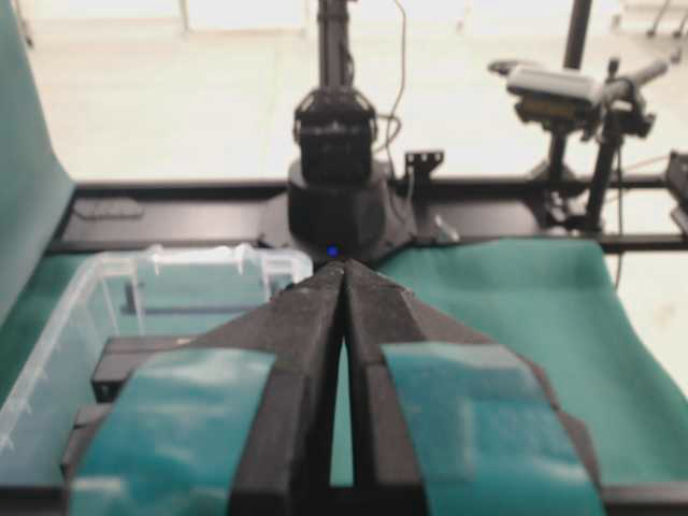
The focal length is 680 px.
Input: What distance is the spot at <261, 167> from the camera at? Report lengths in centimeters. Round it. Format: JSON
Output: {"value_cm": 181}
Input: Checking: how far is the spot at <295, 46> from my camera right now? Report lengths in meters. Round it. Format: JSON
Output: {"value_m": 2.60}
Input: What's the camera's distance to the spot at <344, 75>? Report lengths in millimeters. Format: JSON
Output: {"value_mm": 733}
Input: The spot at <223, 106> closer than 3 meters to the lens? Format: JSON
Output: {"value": true}
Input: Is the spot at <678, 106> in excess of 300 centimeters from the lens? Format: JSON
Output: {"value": false}
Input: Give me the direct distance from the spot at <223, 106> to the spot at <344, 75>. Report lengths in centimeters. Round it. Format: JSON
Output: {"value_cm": 147}
